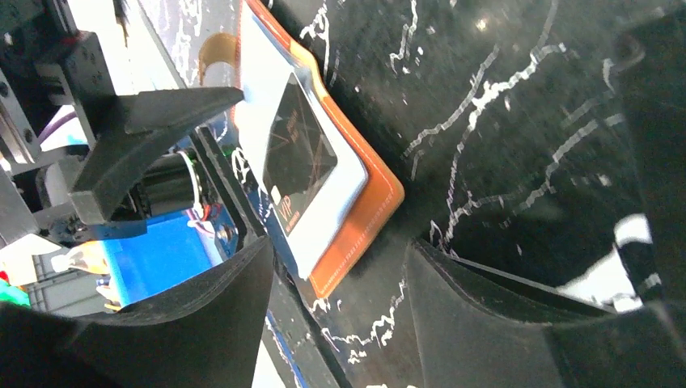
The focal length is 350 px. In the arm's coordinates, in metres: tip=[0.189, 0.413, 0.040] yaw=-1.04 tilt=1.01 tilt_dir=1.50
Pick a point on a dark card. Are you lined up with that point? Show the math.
Dark card: pixel (301, 162)
Going straight down, the gripper lands at: (366, 232)
Gap right in the picture ≈ -0.050 m
Gap up in the picture ≈ 0.022 m
Picture right, in the arm's axes = (cos(yaw), sin(yaw)) = (cos(-1.04), sin(-1.04)) = (0.506, -0.862)
Picture up, in the arm's axes = (-sin(yaw), cos(yaw)) = (0.862, 0.506)
Move = gap right × picture right + gap up × picture up = -0.050 × (0.506, -0.862) + 0.022 × (0.862, 0.506) = (-0.006, 0.054) m
Target = tip + move = (0.189, 0.413) + (-0.006, 0.054) = (0.183, 0.467) m
Distance to move = √((-0.006)² + 0.054²) = 0.054 m
Lined up (within 0.02 m)? 0.054 ≥ 0.02, so no
